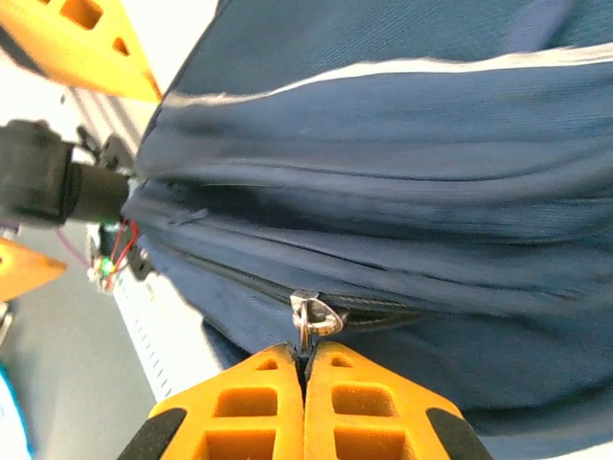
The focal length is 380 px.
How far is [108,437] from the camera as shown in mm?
397

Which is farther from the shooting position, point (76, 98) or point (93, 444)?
point (76, 98)

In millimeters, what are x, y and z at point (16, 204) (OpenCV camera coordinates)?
(-243, -20, 308)

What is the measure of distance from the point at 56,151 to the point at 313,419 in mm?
364

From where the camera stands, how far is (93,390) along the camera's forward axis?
43.0 centimetres

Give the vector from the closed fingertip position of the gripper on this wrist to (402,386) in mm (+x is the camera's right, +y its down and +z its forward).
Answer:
(17, -6, -23)

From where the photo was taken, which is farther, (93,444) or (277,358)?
(93,444)

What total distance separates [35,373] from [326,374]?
62.4 centimetres

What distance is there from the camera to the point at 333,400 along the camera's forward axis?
70 millimetres

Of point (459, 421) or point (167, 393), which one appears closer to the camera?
point (459, 421)

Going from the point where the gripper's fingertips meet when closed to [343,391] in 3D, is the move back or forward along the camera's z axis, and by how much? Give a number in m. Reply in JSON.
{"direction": "back", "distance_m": 0.022}

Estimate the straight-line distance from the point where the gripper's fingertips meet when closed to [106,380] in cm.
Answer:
41.6

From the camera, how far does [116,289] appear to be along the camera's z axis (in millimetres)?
429

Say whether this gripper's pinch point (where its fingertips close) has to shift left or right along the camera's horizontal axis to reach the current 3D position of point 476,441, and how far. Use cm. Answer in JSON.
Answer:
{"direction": "right", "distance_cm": 2.4}

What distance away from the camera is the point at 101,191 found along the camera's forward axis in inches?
14.84

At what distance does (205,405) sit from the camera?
64mm

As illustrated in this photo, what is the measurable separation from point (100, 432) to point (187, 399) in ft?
1.460

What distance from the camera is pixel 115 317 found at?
0.425m

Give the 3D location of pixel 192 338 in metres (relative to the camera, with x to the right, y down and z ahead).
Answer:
(-0.106, 0.100, 0.342)

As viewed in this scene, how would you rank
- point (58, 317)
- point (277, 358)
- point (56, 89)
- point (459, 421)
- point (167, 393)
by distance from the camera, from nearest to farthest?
point (459, 421), point (277, 358), point (167, 393), point (58, 317), point (56, 89)

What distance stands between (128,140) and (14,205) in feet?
0.609

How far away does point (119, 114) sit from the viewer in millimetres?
492

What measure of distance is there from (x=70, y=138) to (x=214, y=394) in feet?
2.113

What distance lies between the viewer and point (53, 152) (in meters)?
0.327

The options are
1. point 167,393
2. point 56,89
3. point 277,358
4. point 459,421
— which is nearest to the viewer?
point 459,421

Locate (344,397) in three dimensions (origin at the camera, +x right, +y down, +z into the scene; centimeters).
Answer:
(0.7, 3.2, 7.2)
